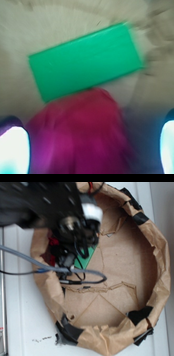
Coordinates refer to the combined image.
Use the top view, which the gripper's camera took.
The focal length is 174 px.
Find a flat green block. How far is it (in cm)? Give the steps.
Position in the image: (84, 66)
Opposite edges: (35, 81), (136, 44)
Apparent span = sqrt((136 - 35)**2 + (81 - 44)**2) = 108 px
True span ~ 6.2 cm
Distance = focal length * true span / apparent span = 174 * 6.2 / 108 = 10.0 cm
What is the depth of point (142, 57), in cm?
10.7
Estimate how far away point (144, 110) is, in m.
0.108
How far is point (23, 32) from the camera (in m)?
0.107
